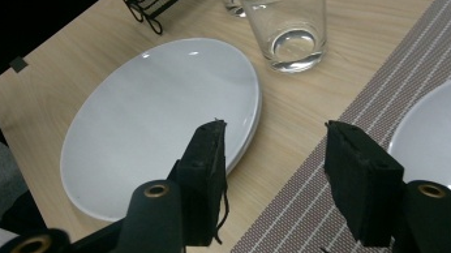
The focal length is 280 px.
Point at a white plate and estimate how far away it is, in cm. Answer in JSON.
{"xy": [187, 85], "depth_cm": 30.1}
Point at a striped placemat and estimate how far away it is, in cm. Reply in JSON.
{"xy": [442, 50], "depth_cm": 24.1}
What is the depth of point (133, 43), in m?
0.39
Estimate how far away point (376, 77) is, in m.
0.24
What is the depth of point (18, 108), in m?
0.38
